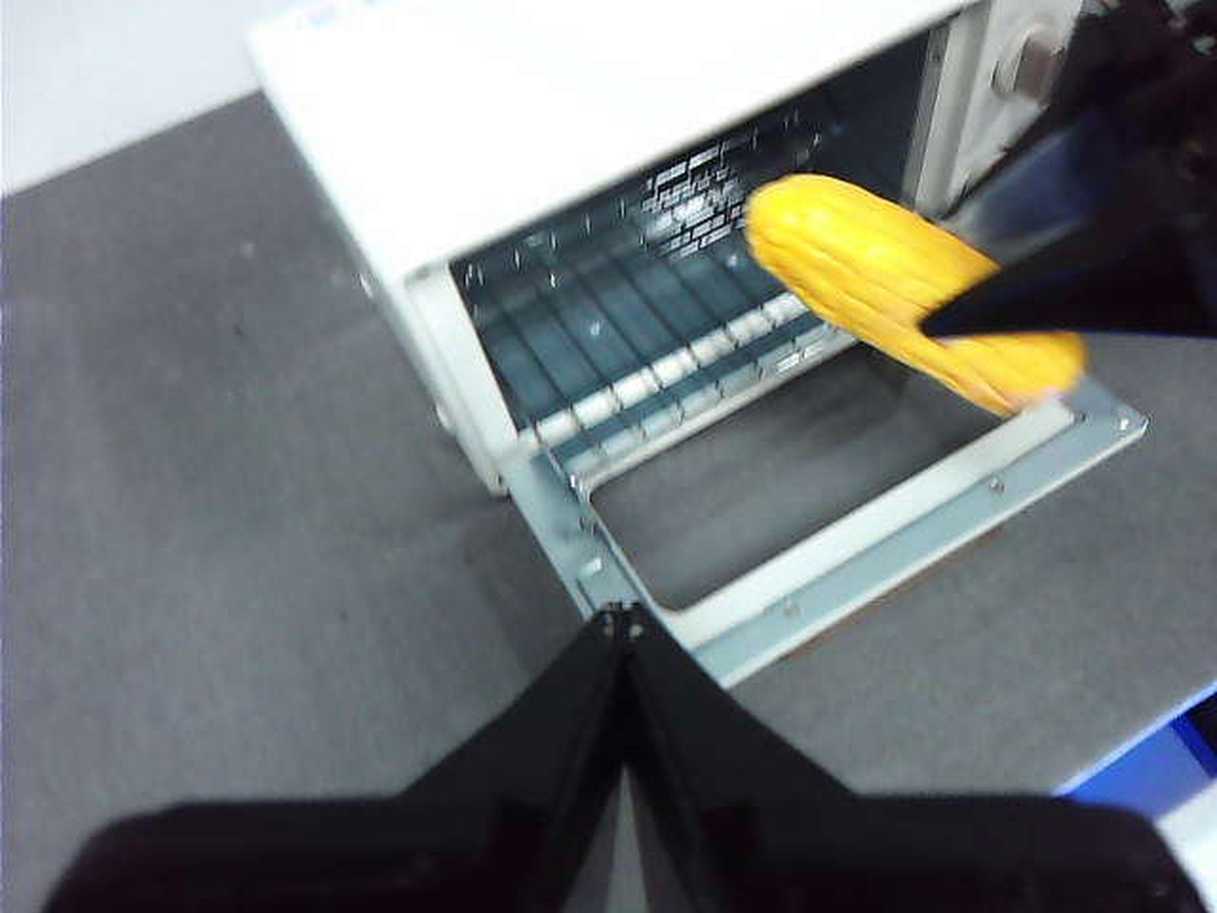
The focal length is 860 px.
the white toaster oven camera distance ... 33.9 centimetres
